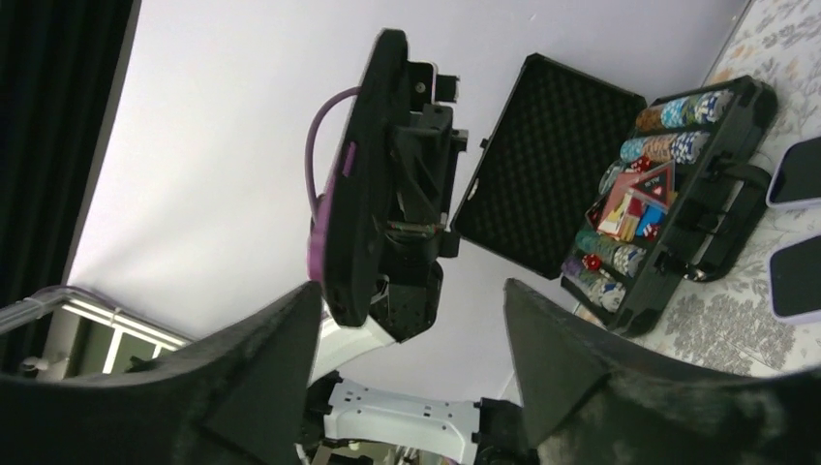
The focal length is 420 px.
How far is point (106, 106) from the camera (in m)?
2.144
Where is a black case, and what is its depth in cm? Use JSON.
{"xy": [565, 125], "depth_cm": 69.3}
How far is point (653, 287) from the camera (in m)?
0.504
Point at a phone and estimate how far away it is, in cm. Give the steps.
Position in the image: (794, 263)
Edge pixels: (793, 242), (793, 324)
Size in pixels = 324 - 242 = 82 px
Actual size ≈ 7.5 cm
Distance = focal length · actual size / size in pixels = 420 · 7.5 / 82 = 38.4 cm
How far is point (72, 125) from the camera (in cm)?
207.8
